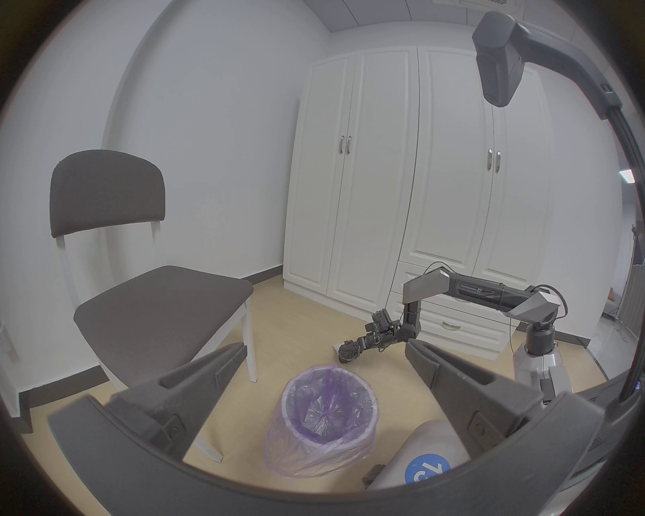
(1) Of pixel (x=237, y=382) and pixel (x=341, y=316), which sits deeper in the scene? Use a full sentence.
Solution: When pixel (x=237, y=382) and pixel (x=341, y=316) are compared by camera distance, the farther is pixel (x=341, y=316).
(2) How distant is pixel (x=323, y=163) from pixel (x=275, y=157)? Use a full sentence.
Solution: The 3D distance between pixel (x=275, y=157) and pixel (x=323, y=163) comes to 47.0 centimeters.
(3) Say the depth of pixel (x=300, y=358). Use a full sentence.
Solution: Along the camera's viewing axis, pixel (x=300, y=358) is 73.7 centimeters out.
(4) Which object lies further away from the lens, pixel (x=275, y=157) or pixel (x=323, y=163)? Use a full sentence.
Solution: Between pixel (x=275, y=157) and pixel (x=323, y=163), the greater distance from the camera belongs to pixel (x=275, y=157).
